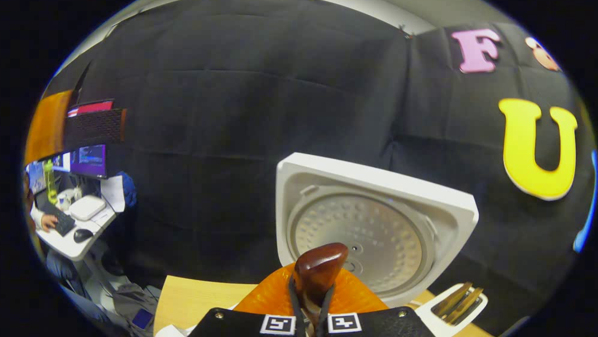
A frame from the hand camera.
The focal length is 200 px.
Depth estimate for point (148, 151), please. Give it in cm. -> 74.1
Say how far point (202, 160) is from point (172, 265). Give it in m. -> 0.805
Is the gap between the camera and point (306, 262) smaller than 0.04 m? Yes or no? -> no
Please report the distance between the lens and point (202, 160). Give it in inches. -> 32.9
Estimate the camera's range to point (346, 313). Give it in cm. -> 6.7
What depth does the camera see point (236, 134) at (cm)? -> 84.5
